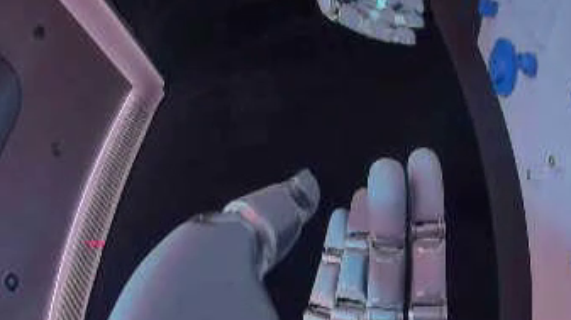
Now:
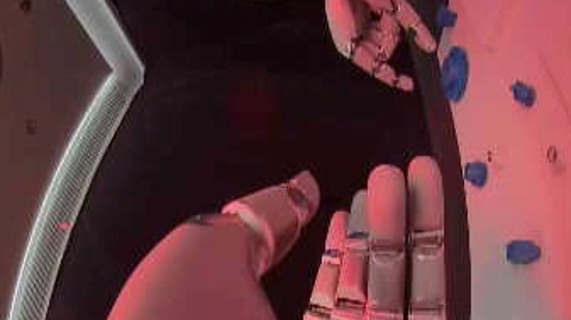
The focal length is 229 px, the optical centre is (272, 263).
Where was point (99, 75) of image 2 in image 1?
[119, 92]
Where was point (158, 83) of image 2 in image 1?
[178, 95]
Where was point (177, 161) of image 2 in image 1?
[205, 172]
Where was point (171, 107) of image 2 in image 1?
[195, 117]
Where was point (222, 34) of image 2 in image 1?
[240, 39]
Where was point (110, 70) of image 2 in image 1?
[130, 86]
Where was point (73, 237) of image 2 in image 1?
[104, 255]
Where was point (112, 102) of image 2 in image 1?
[134, 119]
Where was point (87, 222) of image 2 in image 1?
[117, 239]
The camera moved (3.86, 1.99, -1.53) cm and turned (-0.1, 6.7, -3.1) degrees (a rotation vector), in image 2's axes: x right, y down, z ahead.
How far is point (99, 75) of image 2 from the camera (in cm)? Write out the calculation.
In image 1: (119, 92)
Lens distortion: too large to triangulate
Depth ≈ 110.8 cm
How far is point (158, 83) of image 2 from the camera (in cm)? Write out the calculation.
In image 1: (178, 95)
Lens distortion: too large to triangulate
Depth ≈ 118.9 cm
